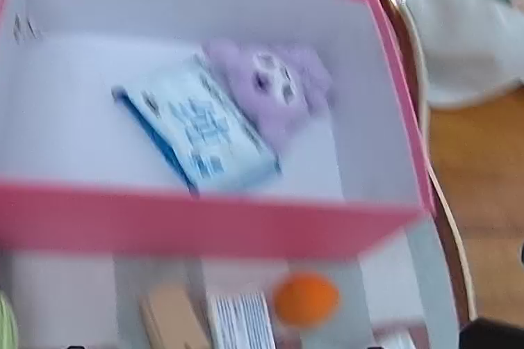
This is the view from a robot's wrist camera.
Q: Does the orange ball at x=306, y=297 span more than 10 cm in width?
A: No.
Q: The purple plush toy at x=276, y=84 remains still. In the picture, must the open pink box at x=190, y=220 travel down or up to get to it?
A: Up.
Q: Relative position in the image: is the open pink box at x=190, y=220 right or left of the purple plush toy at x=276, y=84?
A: Left.
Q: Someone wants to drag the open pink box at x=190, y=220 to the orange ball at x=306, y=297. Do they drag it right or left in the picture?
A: Right.
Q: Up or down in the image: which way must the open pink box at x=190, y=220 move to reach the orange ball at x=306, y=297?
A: Down.
